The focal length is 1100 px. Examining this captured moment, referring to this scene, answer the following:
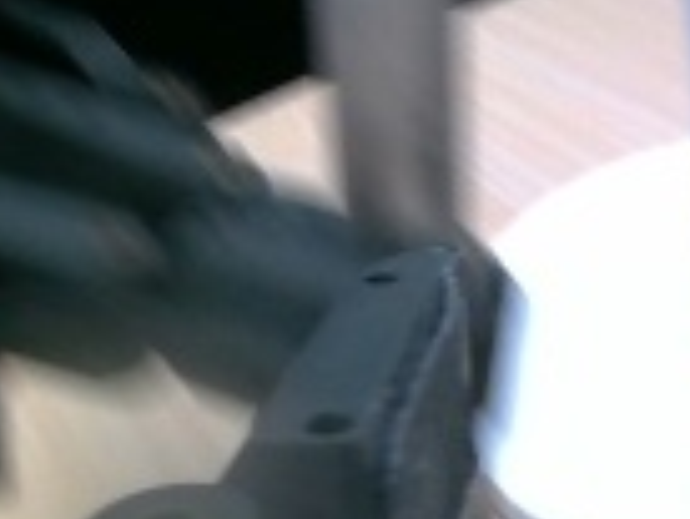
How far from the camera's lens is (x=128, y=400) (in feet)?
1.397

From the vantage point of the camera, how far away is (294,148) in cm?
55.8

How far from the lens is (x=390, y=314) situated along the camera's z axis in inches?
3.68

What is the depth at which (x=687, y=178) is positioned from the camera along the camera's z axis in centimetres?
40.9

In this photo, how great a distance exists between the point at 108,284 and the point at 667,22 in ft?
1.512

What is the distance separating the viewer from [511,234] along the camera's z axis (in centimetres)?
41.7

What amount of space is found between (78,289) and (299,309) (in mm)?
29

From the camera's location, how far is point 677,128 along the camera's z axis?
0.464 m

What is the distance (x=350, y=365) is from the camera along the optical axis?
85 millimetres

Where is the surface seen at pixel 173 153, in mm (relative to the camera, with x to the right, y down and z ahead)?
(-24, -16, 177)

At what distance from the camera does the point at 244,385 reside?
0.499ft

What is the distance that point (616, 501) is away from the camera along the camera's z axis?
298mm

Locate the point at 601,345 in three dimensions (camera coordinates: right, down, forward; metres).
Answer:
(0.084, 0.028, 0.353)

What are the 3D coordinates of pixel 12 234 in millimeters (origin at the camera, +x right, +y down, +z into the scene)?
(-42, -3, 159)
